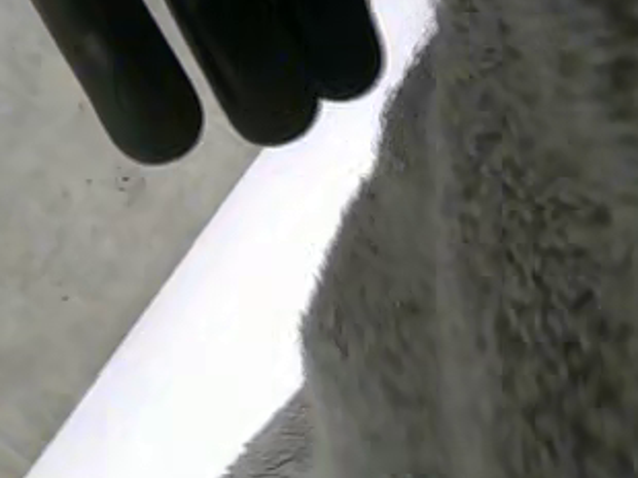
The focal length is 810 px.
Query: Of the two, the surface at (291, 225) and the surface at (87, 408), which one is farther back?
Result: the surface at (87, 408)
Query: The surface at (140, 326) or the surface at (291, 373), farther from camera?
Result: the surface at (140, 326)
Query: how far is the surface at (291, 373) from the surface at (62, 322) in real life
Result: 32.0 centimetres
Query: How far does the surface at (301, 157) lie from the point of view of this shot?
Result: 61.1 centimetres
